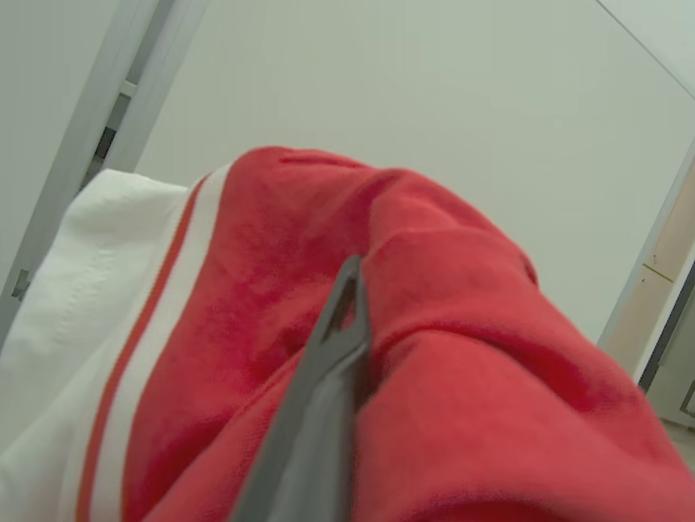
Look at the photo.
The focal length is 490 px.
Query: Can you tell how far the spot at (502, 31) is from the camera?
Result: 77.7 cm, roughly.
Query: If you measured straight from the spot at (578, 179) to the spot at (606, 281) with a ruler, what would you get?
Result: Around 25.8 cm, point to point.
Query: From the camera's point of view, is the spot at (368, 21) or the spot at (466, 183) farther away?
Result: The more distant is the spot at (466, 183).
Query: how far is the spot at (466, 183) from the spot at (502, 31) in real life
Result: Around 25.9 cm, point to point.
Query: Measure the straight-line distance from the spot at (368, 21) to the spot at (54, 20).
Result: Somewhere around 40.6 cm.
Query: Farther one, the spot at (54, 20) or the spot at (578, 179)?
Result: The spot at (578, 179) is more distant.
Query: the camera and the spot at (675, 60) more than 50 cm apart? (yes/no)
Result: yes
Query: At what distance from the camera does the spot at (606, 281) appear?
Result: Roughly 104.1 cm from the viewpoint.
